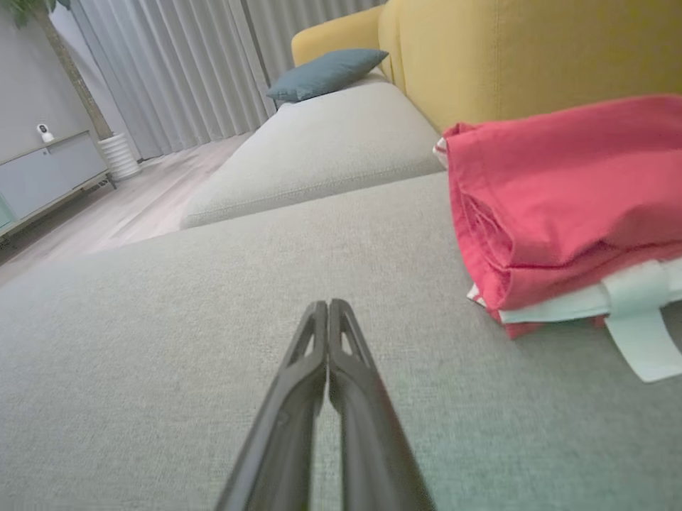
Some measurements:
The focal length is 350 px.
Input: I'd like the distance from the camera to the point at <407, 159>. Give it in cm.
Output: 63.0cm
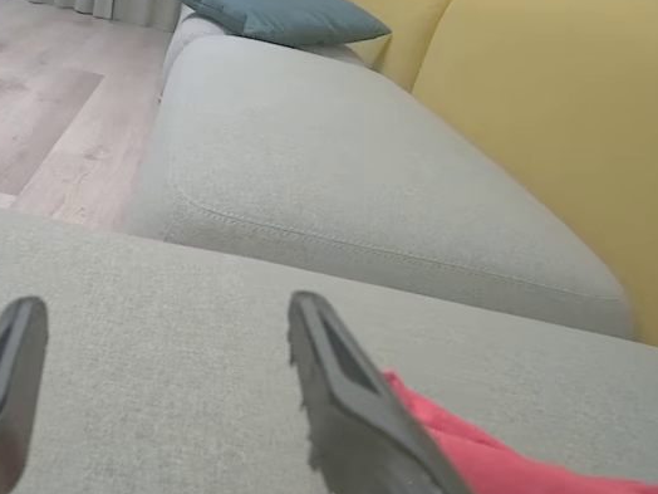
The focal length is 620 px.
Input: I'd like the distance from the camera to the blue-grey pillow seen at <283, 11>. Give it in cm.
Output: 165.8cm
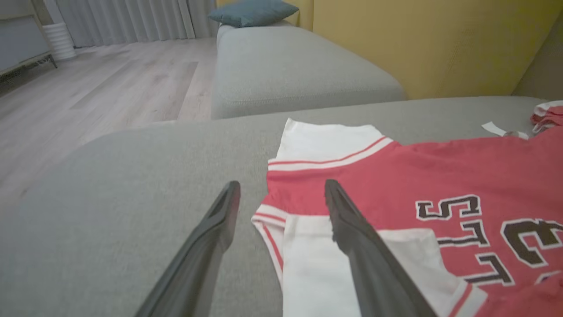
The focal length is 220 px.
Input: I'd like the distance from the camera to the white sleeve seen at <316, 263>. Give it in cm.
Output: 16.3cm
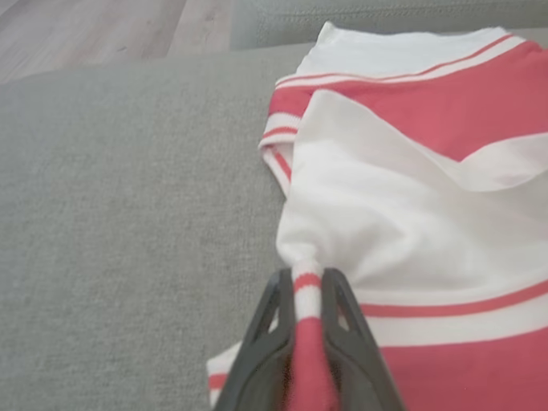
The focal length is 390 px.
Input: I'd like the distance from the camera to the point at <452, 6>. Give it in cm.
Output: 45.4cm
